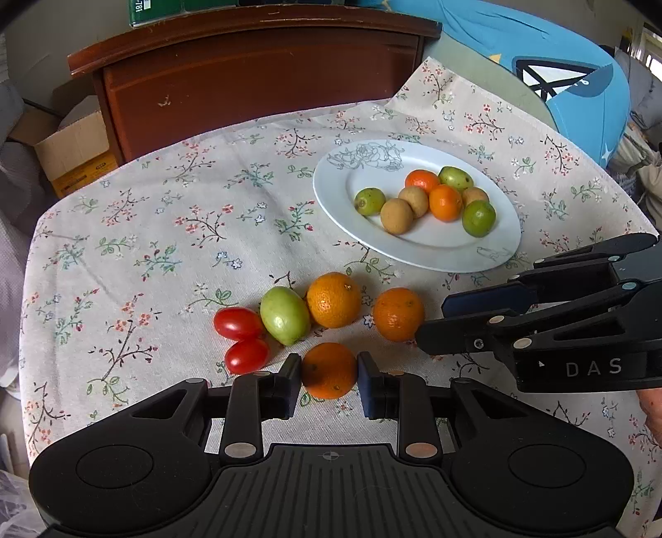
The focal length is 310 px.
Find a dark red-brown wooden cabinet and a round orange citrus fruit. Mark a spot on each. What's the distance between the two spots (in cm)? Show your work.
Dark red-brown wooden cabinet: at (257, 83), depth ≈ 30.6 cm
Round orange citrus fruit: at (329, 371), depth ≈ 14.5 cm
Gap in the image plane ≈ 29.9 cm
Depth gap = 30.6 - 14.5 = 16.1 cm
Straight-line distance = sqrt(gap in the image plane^2 + depth gap^2) = sqrt(29.9^2 + 16.1^2) = 34.0 cm
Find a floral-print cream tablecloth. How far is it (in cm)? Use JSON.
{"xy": [166, 207], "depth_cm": 25.7}
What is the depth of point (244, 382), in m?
0.100
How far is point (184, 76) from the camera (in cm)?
25.1
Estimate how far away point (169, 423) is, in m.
0.066
